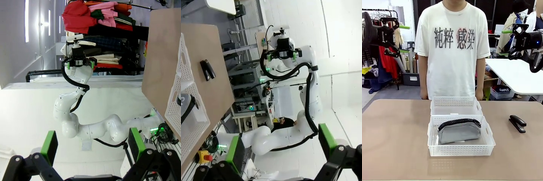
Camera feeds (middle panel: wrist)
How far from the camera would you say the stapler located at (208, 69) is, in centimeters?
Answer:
71.7 centimeters
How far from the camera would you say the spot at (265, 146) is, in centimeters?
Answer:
81.6 centimeters
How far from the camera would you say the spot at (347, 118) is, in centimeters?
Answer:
370.9 centimeters
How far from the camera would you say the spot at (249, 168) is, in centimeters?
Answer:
114.2 centimeters
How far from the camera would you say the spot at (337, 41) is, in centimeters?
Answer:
352.7 centimeters
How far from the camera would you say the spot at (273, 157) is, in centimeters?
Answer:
312.3 centimeters
